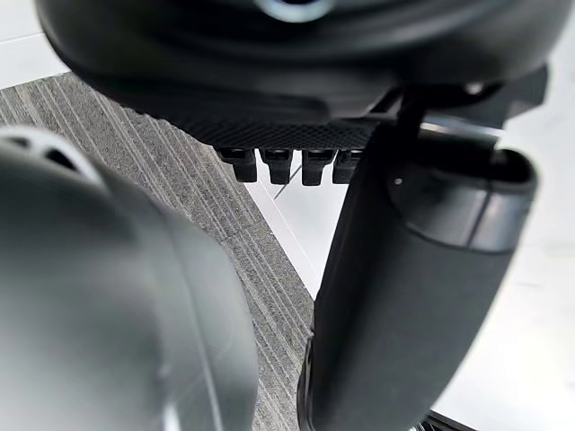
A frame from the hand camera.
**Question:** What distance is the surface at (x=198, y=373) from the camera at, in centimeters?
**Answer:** I'd say 11.2cm.

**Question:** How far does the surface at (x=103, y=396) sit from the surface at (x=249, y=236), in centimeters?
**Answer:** 52.5cm or so.

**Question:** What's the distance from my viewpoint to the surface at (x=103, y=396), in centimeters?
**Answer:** It's roughly 6.6cm from the lens.

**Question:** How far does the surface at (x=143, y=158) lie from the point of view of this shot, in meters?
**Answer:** It's roughly 0.541m from the lens.

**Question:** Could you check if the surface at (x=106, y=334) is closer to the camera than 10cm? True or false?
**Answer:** true

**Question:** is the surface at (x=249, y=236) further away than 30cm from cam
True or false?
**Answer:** true

